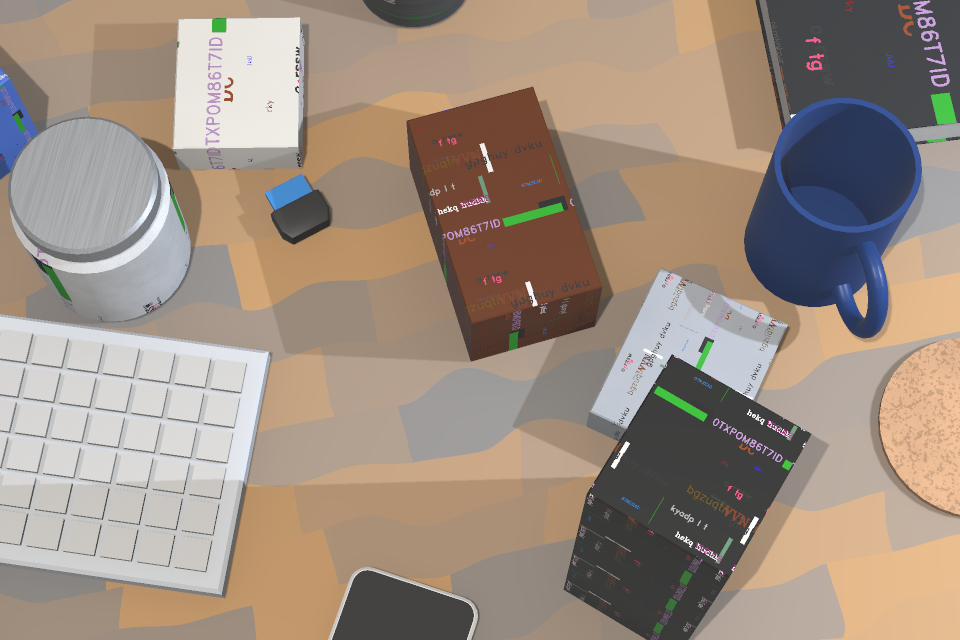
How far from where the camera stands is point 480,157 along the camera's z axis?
94.8 centimetres

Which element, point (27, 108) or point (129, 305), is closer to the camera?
point (129, 305)

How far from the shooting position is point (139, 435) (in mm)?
943

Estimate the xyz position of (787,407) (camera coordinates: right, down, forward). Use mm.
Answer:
(162, 46, 968)

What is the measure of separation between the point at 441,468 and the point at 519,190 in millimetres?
150

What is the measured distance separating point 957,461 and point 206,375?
0.39 m

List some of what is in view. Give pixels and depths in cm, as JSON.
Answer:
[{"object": "plug", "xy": [298, 210], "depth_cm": 99.1}, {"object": "box", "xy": [679, 502], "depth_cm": 74.5}]

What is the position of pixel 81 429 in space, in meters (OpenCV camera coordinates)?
(-0.205, 0.056, 0.944)

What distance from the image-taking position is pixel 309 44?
1.04 m

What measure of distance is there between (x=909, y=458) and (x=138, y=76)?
1.545 feet

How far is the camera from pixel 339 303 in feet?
3.23

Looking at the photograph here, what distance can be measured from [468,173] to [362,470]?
0.537ft

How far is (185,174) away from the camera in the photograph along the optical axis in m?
1.01

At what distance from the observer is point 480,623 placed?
0.93m

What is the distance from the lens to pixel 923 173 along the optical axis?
1.01m

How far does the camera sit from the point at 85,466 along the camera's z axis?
93.8 cm

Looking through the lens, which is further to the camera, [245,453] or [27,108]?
[27,108]
